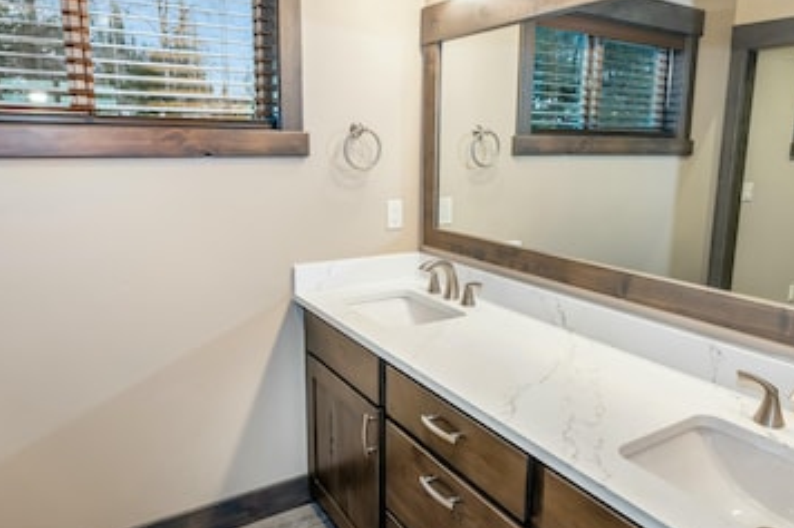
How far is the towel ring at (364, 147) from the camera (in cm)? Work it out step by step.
Edge pixels: (361, 122), (361, 172)
True span ~ 18.9 cm
Span in the image = 172 - 122 = 50 px
Focal length ~ 590 px
Distance from the camera = focal length * true span / span in the image = 590 * 18.9 / 50 = 223.0 cm
